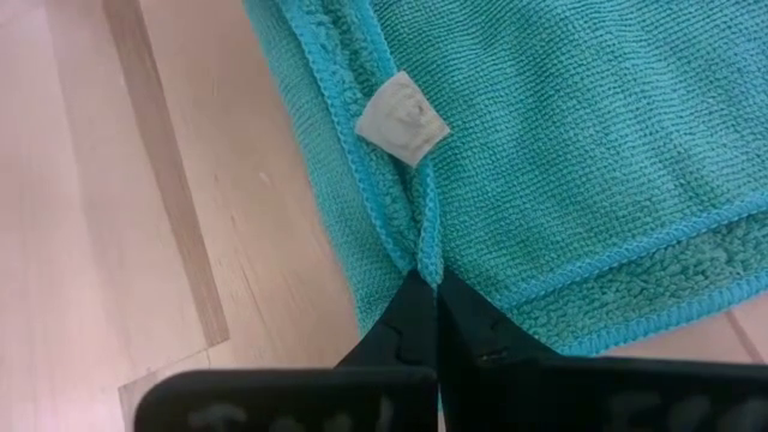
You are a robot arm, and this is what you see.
- gripper aperture needed for the small white tag?
- 22 millimeters
- How far into the scene is the small white tag, counting from the camera?
- 112 millimeters
